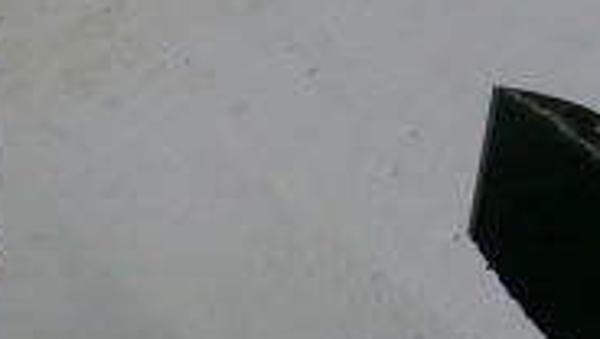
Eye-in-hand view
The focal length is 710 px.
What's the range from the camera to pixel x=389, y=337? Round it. 7 inches
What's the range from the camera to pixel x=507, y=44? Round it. 11 inches
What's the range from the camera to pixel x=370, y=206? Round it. 8 inches
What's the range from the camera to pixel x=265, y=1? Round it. 11 inches
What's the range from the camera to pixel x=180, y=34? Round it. 10 inches
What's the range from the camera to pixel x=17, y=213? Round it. 8 inches
